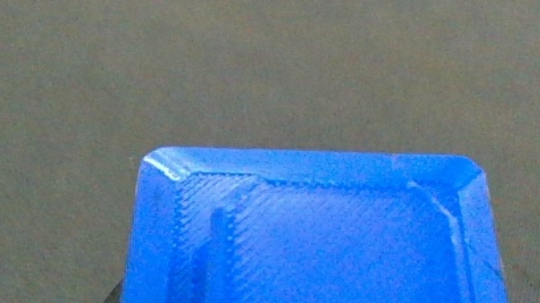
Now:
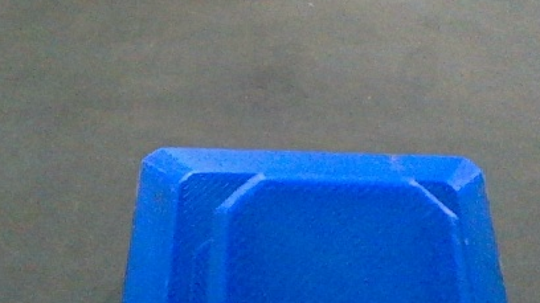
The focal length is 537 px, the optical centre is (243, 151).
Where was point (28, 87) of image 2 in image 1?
out of view
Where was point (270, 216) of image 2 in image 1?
moved
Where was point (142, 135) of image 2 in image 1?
[117, 10]
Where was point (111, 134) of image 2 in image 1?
[70, 3]
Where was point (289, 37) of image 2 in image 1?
out of view
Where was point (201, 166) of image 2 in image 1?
moved
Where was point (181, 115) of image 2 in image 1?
out of view
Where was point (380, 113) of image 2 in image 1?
[526, 1]
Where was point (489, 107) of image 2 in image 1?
out of view
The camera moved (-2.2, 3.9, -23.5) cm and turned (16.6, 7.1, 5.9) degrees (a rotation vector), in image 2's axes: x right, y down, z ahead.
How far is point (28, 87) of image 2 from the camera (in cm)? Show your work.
Match in image 1: out of view, so can't triangulate
Depth by eye ≈ 69.1 cm
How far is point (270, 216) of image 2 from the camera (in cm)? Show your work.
Match in image 1: it moved, so can't triangulate
Depth by eye ≈ 6.6 cm
